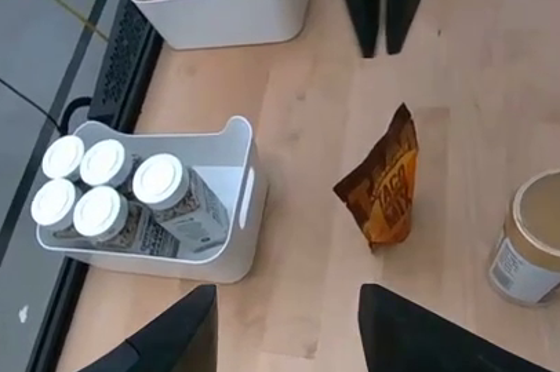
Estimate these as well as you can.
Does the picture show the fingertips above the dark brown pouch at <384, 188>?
no
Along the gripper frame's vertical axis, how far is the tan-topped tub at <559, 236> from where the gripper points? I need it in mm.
31 down
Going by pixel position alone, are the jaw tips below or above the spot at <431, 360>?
above
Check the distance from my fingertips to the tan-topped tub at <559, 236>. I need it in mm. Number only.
216
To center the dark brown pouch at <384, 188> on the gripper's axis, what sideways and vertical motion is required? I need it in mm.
88 to the right and 23 down
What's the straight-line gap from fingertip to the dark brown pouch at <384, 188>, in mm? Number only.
231
